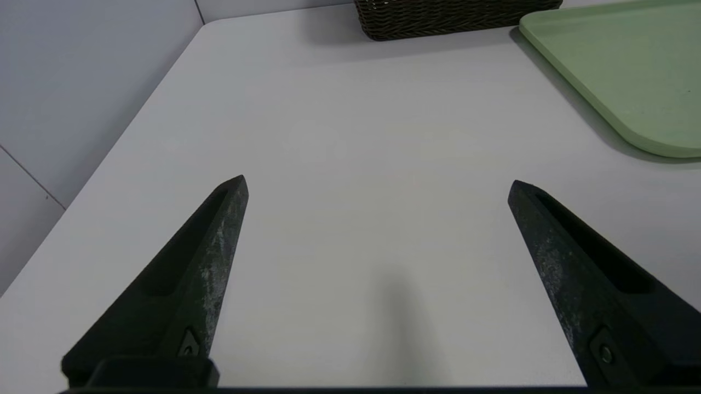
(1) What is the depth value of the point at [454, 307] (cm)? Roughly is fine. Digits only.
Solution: 18
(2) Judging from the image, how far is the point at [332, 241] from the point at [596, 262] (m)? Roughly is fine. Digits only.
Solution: 0.15
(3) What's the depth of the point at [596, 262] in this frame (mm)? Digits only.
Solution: 86
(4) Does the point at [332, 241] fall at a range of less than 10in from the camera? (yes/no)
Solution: Yes.
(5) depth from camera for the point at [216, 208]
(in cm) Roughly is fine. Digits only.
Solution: 10
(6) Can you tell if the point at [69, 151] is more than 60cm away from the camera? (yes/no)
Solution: No.
